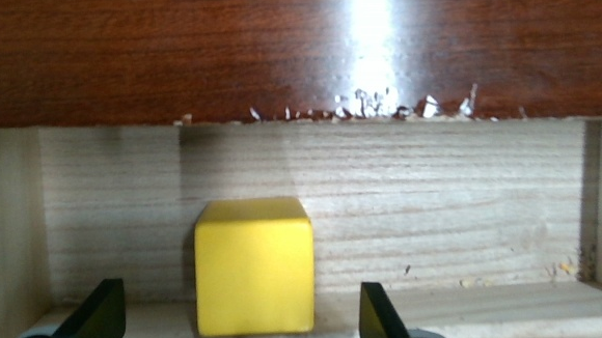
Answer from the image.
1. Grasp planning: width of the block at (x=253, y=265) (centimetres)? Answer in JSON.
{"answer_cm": 5.1}
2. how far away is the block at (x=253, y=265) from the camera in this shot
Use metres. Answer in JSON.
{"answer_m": 0.168}
